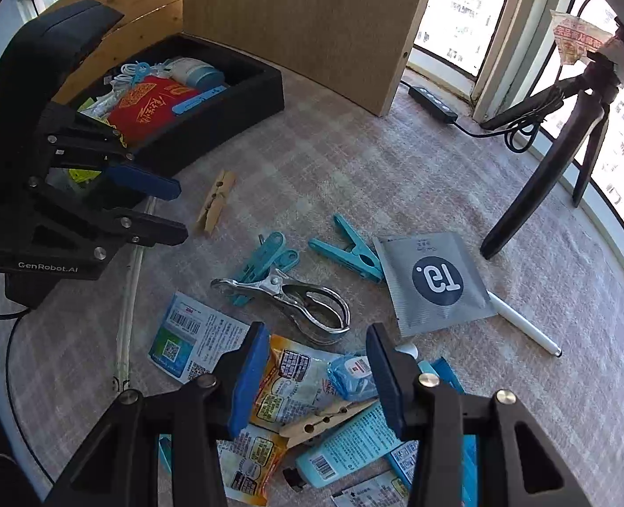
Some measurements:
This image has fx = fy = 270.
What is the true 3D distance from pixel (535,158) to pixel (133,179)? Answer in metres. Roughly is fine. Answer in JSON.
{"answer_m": 0.41}
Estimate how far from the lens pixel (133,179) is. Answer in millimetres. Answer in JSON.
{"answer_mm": 150}
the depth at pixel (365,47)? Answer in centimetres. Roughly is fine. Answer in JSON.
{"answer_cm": 20}
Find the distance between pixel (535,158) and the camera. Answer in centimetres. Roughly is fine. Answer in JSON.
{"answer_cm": 23}
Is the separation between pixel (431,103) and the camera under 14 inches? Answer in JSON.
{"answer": true}
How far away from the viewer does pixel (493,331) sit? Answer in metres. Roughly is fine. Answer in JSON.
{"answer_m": 0.16}
